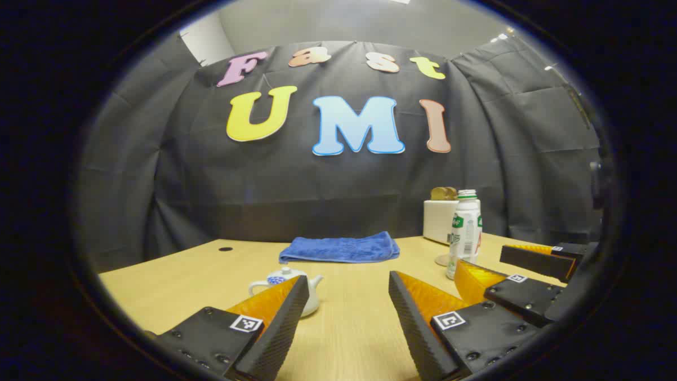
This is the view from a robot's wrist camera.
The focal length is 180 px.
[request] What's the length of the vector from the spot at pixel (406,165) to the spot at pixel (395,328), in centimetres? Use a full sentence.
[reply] Going straight from the spot at pixel (406,165) to the spot at pixel (395,328) covers 64.4 cm.
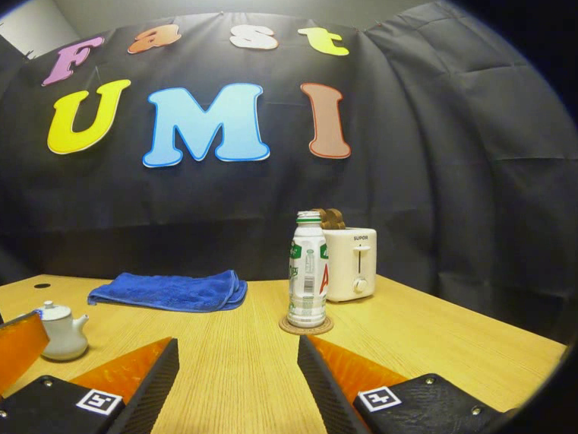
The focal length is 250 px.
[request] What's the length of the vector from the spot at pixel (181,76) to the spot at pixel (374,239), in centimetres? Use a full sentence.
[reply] Going straight from the spot at pixel (181,76) to the spot at pixel (374,239) covers 80.1 cm.
